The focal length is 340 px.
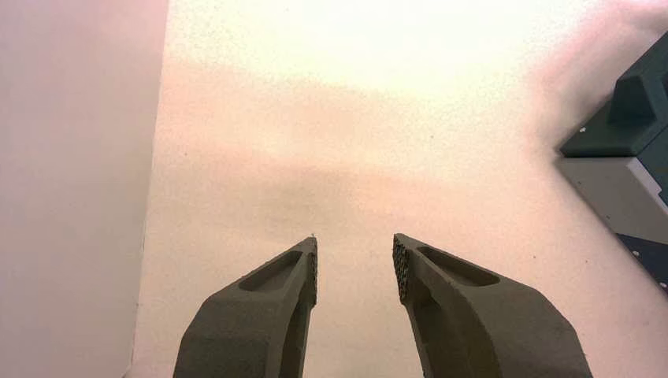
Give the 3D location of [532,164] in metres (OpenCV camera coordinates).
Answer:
(0.207, -0.028, 0.354)

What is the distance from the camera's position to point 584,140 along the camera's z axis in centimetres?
32.0

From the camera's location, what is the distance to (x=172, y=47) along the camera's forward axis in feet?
1.031

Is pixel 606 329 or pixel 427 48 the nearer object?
pixel 427 48

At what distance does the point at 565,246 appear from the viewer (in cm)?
36.5

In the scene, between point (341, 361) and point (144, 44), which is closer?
point (144, 44)

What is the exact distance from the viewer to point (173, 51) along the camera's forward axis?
0.314 m

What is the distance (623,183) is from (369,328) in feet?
0.874

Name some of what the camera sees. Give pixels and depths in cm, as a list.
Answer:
- box (631, 157): 27.1 cm

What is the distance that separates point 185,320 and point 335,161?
8.49 inches

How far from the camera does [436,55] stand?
13.21 inches

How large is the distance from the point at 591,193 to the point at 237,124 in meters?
0.355

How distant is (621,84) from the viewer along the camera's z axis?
282mm

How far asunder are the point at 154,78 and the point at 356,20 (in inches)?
7.71

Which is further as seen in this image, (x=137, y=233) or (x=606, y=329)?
(x=606, y=329)

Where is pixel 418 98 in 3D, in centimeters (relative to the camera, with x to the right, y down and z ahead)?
(8.4, -9.3, 33.7)

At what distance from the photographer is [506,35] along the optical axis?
34.0 centimetres

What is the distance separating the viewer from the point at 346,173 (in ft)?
1.106
